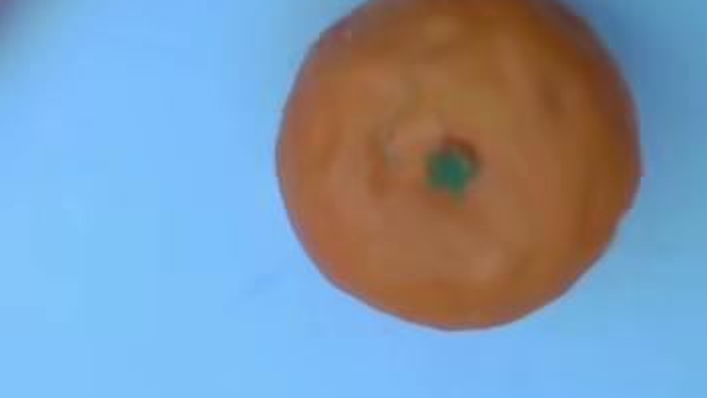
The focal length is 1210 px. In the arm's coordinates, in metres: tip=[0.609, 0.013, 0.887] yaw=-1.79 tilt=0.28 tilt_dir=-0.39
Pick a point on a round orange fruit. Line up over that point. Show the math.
Round orange fruit: pixel (456, 149)
Going straight down, the gripper lands at: (347, 156)
Error right in the image ≈ 0.019 m
Error up in the image ≈ 0.001 m
Image right, in the arm's axes = (cos(yaw), sin(yaw)) = (cos(-1.79), sin(-1.79)) = (-0.217, -0.976)
Image up, in the arm's axes = (-sin(yaw), cos(yaw)) = (0.976, -0.217)
Move = error right × image right + error up × image up = 0.019 × (-0.217, -0.976) + 0.001 × (0.976, -0.217) = (-0.003, -0.019) m
New position = tip + move = (0.609, 0.013) + (-0.003, -0.019) = (0.606, -0.006) m
Length of the move = √((-0.003)² + (-0.019)²) = 0.019 m
Lined up before moving (within 0.02 m)? 0.019 < 0.02, so yes
